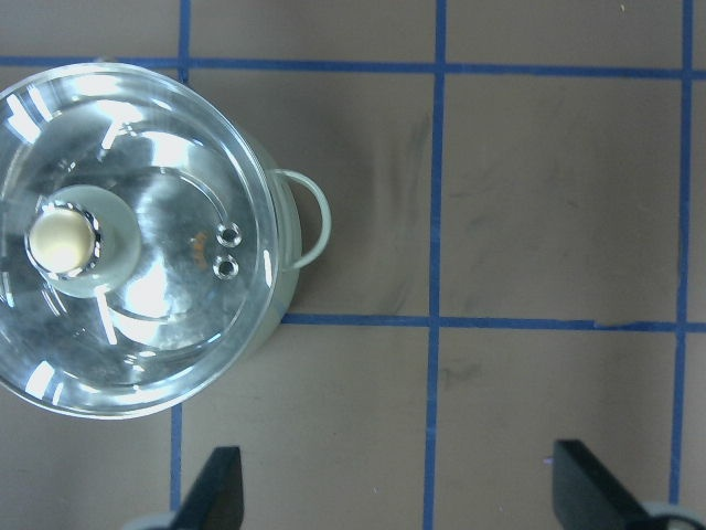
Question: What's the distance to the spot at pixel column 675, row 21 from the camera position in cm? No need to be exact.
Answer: 48cm

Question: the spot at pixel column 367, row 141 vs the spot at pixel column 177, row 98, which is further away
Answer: The spot at pixel column 367, row 141

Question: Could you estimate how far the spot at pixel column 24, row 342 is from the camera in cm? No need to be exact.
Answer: 37cm

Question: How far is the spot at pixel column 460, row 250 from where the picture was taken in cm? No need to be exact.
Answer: 48cm

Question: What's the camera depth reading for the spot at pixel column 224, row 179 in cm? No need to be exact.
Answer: 39cm

